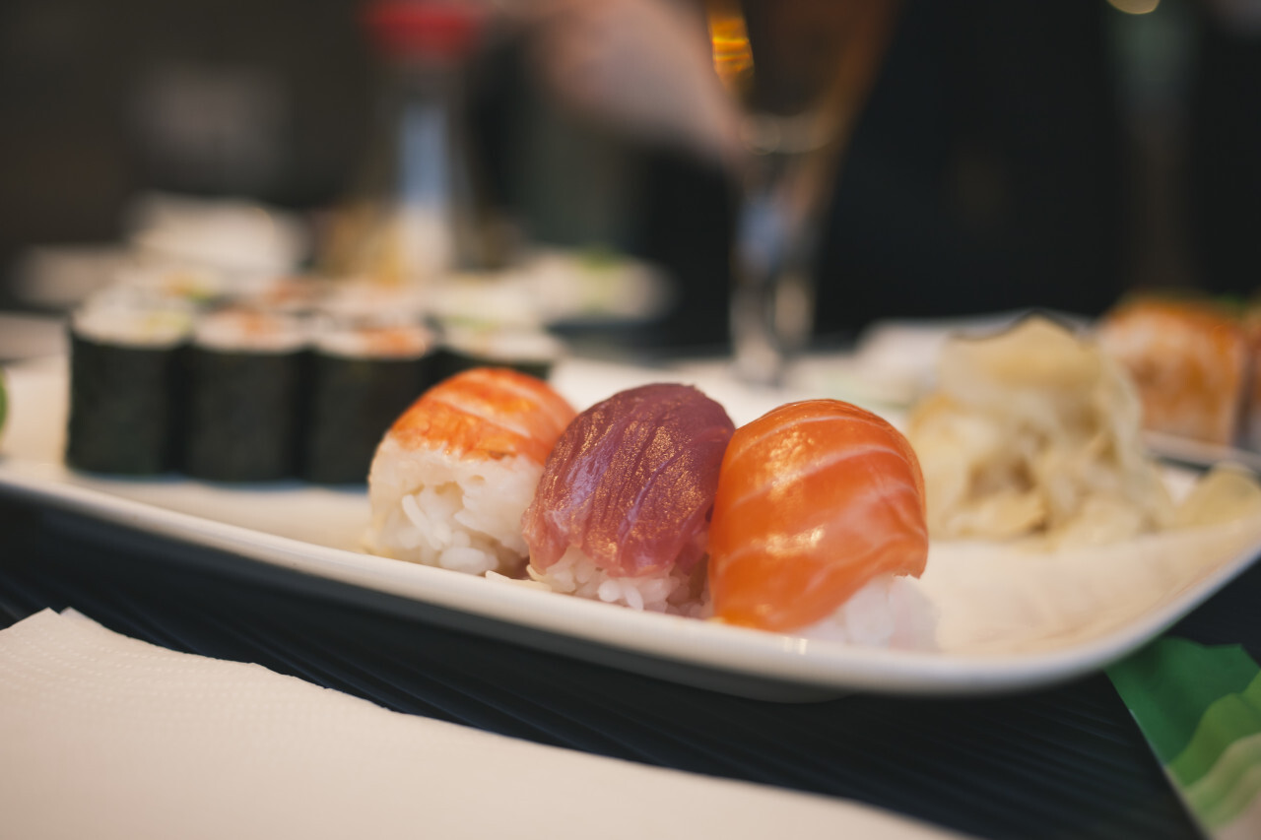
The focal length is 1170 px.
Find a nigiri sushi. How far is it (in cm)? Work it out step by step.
Location: (820, 526)
Edge pixels: (792, 403), (847, 639)
Size in the image = sqrt((847 - 792)^2 + (639 - 403)^2) = 242 px
True size: about 3.7 cm
Distance from the camera = focal length * true size / size in the image = 1170 * 3.7 / 242 = 17.9 cm
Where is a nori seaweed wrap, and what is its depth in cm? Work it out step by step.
Location: (125, 387)
Edge pixels: (117, 473), (133, 301)
Size in the image = sqrt((133 - 117)^2 + (473 - 301)^2) = 173 px
True size: about 3.9 cm
Distance from the camera = focal length * true size / size in the image = 1170 * 3.9 / 173 = 26.4 cm
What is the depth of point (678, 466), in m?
0.193
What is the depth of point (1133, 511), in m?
0.246
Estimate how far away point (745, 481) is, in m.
0.185
